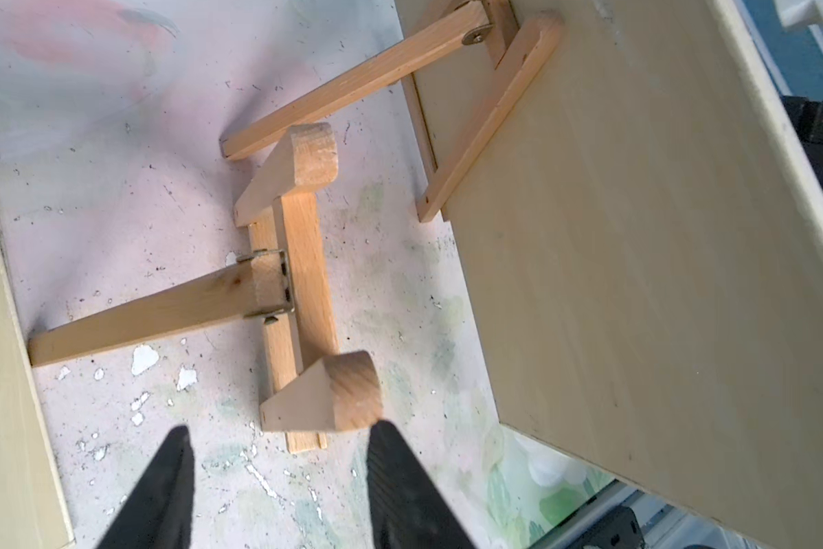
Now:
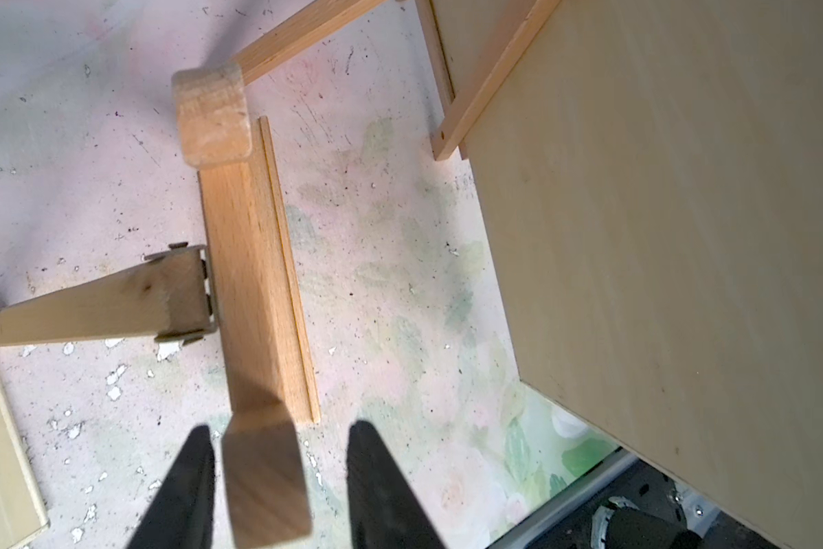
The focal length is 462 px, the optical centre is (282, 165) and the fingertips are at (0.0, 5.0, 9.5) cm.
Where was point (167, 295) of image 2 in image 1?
[256, 285]
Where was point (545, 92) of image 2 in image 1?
[512, 163]
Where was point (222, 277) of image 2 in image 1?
[297, 273]
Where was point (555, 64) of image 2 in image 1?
[520, 142]
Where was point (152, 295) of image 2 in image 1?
[241, 287]
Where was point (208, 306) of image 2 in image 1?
[286, 295]
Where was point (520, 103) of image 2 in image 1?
[493, 174]
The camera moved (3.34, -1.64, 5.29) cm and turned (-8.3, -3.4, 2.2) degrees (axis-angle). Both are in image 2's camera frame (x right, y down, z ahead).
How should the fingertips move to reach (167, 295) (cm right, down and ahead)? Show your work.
In image 1: (256, 285)
Lens distortion: small
With the camera's turn undone = (256, 285) rotated by (8.3, 3.4, -2.2) degrees = (287, 216)
Disparity in x = 287 - 167 = 120 px
Pixels from centre = 287 - 282 = 5 px
Depth = (focal length · move right - pixels from centre · move ahead) / disparity = (462 · 3.34 - 5 · 5.29) / 120 = (1543.08 - 26.45) / 120 = 1516.63 / 120 = 12.6 cm
Right of the camera ≈ -3.1 cm
Down from the camera ≈ 3.3 cm
From the fingertips = (right, down, depth) - fingertips = (-3.1, 3.3, 12.6) - (0.0, 5.0, 9.5) = (-3.1, -1.7, 3.1) cm
Between the fingers? no
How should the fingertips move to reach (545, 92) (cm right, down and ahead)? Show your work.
In image 1: (512, 163)
Lens distortion: small
With the camera's turn undone = (512, 163) rotated by (8.3, 3.4, -2.2) degrees = (549, 85)
Disparity in y = 85 - 92 = -7 px, too small to triangulate
Depth by eye ≈ 26.3 cm
Right of the camera ≈ 15.0 cm
Down from the camera ≈ -4.0 cm
From the fingertips = (right, down, depth) - fingertips = (15.0, -4.0, 26.3) - (0.0, 5.0, 9.5) = (15.0, -9.0, 16.8) cm
Between the fingers? no
